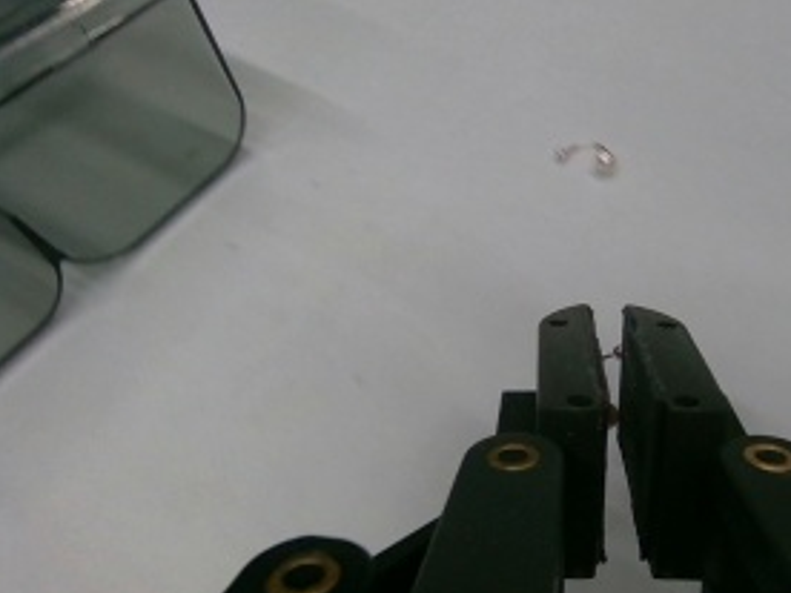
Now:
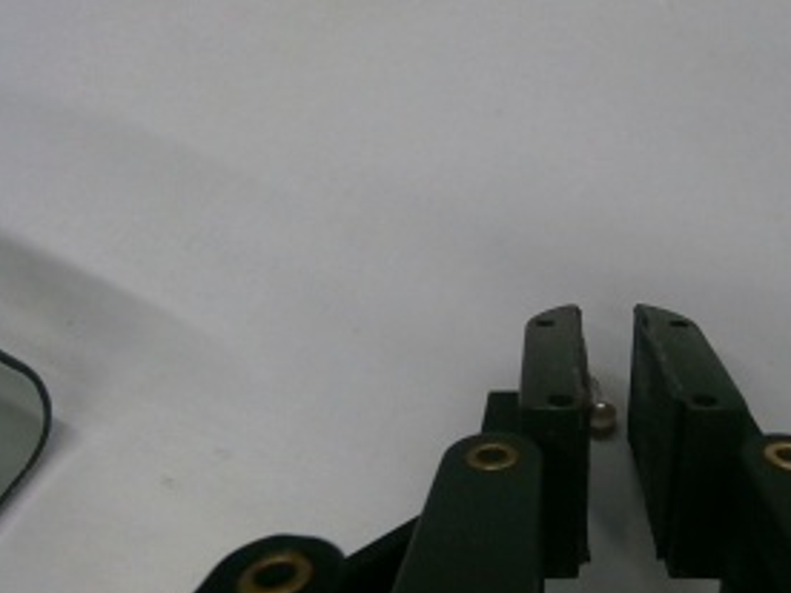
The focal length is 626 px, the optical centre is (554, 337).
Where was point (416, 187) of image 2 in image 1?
[492, 37]
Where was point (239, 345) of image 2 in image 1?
[364, 114]
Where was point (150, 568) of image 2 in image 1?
[303, 224]
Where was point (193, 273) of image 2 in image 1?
[333, 73]
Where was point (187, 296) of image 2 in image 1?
[329, 86]
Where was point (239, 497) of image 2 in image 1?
[362, 192]
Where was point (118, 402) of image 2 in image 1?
[281, 139]
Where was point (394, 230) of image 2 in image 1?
[474, 60]
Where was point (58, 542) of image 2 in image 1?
[243, 207]
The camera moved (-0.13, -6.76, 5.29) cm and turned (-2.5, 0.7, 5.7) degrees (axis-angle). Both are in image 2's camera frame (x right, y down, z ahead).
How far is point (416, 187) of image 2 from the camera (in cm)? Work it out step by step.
Same point in image 1: (492, 37)
Lens distortion: small
Without the rotation = (492, 37) rotated by (2.5, -0.7, -5.7) degrees = (451, 10)
Shift in y = 10 − 187 = -177 px
Pixels from centre = 10 − 337 = -327 px
Depth = (focal length × move down − pixels from centre × move ahead) / shift = (626 × (-6.76) − (-327) × 5.29) / (-177) = (-4231.76 − (-1729.83)) / (-177) = -2501.93 / (-177) = 14.1 cm
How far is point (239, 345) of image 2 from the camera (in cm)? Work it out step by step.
Same point in image 1: (364, 114)
Lens distortion: small
Without the rotation = (364, 114) rotated by (2.5, -0.7, -5.7) degrees = (329, 103)
Shift in y = 103 − 345 = -242 px
Pixels from centre = 103 − 337 = -234 px
Depth = (focal length × move down − pixels from centre × move ahead) / shift = (626 × (-6.76) − (-234) × 5.29) / (-242) = (-4231.76 − (-1237.86)) / (-242) = -2993.9 / (-242) = 12.4 cm
